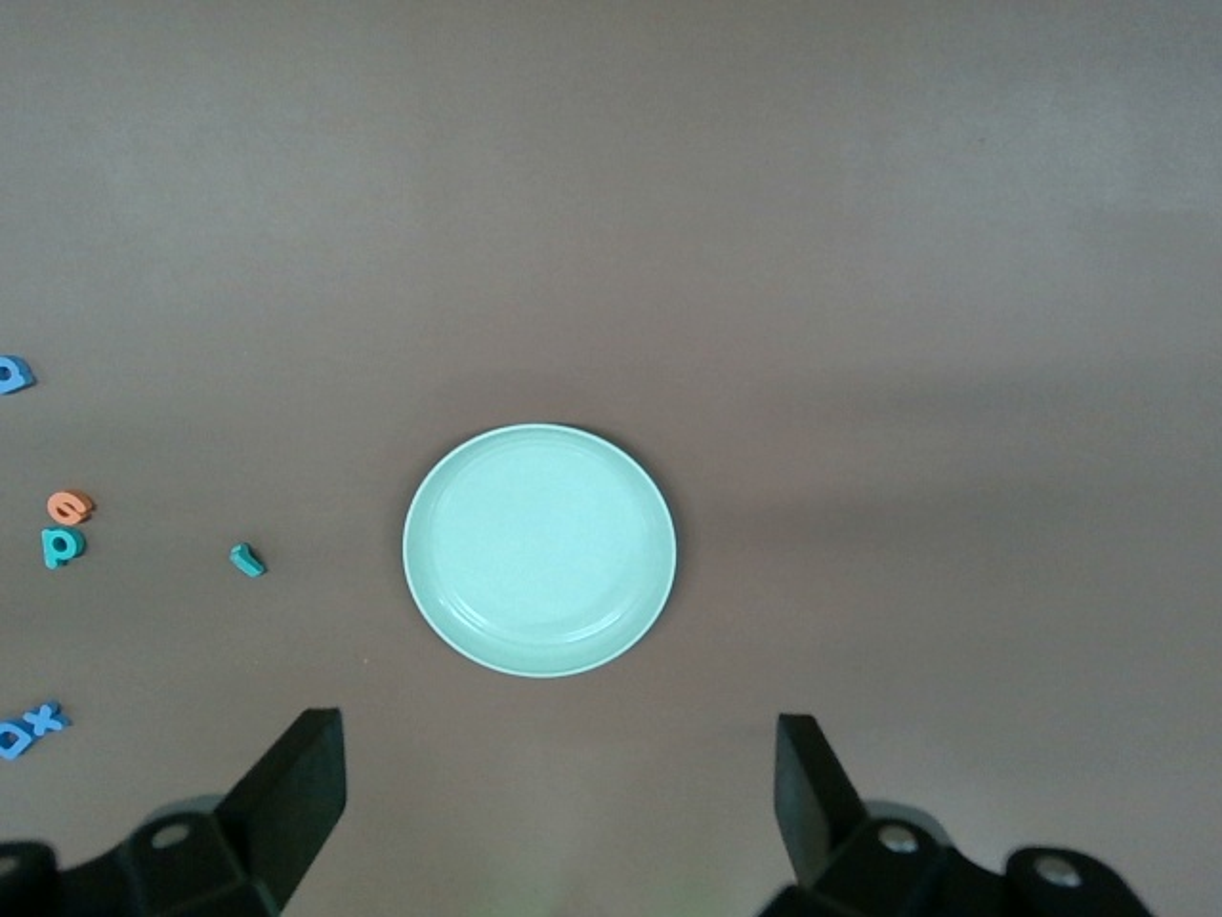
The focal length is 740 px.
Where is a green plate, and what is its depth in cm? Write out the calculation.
Pixel: (541, 549)
Endpoints: (403, 551), (676, 551)
Span in pixels = 676 - 403 = 273 px
Actual span ~ 19.9 cm
Distance from the camera = focal length * actual span / span in pixels = 740 * 19.9 / 273 = 53.9 cm
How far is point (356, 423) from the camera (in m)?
0.535
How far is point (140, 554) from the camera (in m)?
0.561
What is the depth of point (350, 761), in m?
0.612
